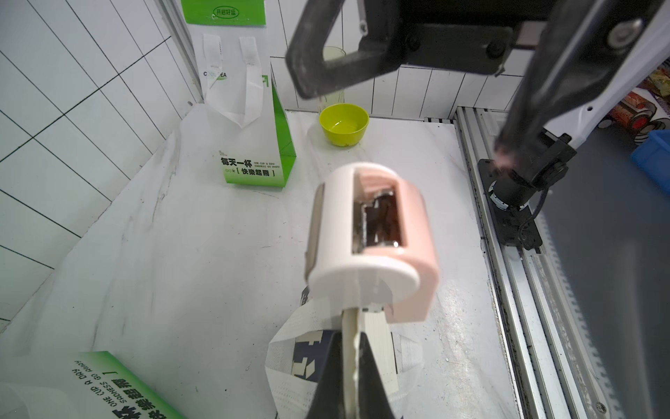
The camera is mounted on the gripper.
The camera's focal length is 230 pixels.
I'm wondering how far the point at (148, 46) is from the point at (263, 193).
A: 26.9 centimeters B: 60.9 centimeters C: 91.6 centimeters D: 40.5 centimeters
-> D
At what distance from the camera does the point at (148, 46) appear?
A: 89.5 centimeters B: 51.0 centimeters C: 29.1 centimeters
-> B
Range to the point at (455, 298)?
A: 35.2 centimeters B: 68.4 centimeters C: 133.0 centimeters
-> A
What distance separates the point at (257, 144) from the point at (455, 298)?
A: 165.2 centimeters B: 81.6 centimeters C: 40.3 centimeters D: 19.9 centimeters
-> C
